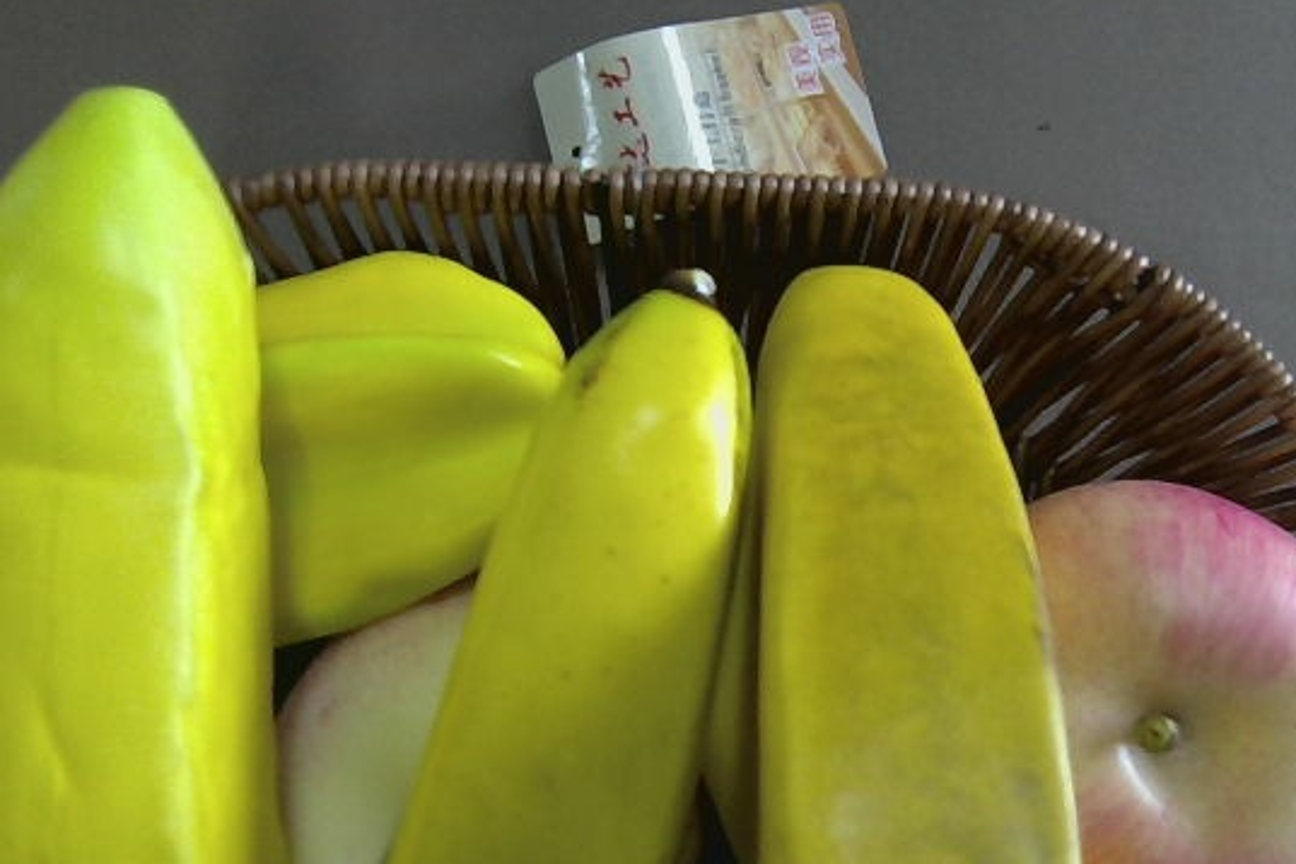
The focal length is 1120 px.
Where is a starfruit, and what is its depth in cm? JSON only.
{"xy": [399, 462], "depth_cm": 18.5}
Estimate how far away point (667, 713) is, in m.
0.144
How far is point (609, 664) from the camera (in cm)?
14.2
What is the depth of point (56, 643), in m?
0.143
